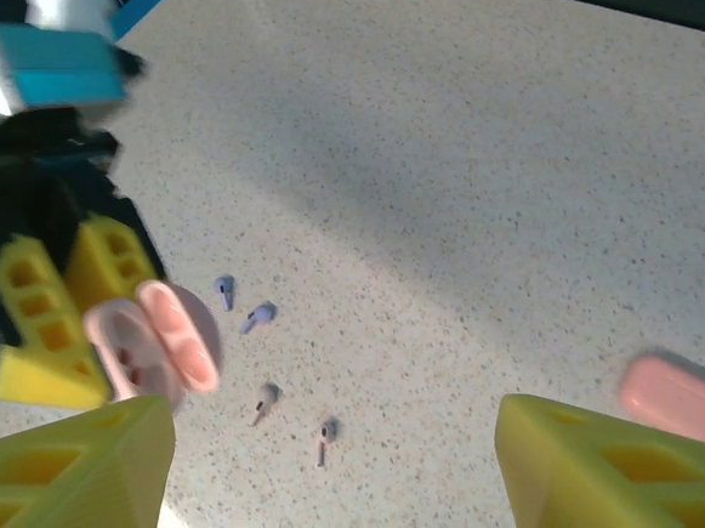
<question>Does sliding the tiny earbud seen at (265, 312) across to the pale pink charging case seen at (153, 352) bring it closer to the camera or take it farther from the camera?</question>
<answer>closer</answer>
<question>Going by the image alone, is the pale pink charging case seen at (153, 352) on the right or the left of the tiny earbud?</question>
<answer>left</answer>
